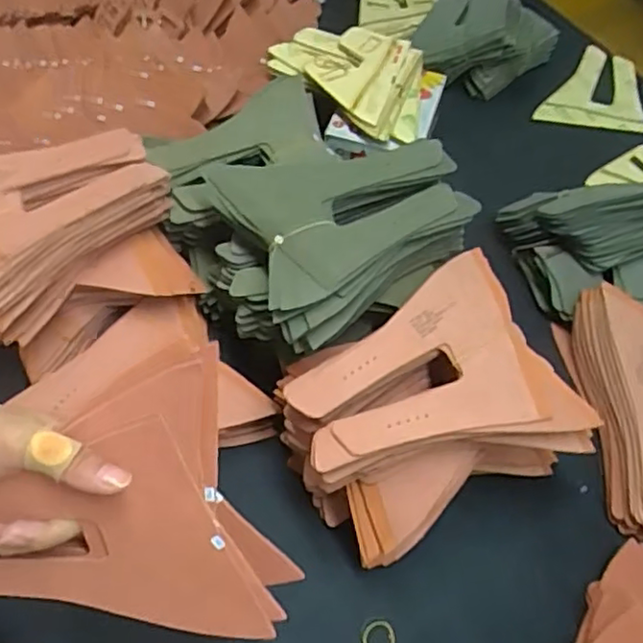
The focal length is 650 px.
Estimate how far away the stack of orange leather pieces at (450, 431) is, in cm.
52.9
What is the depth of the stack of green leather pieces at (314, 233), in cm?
60.6
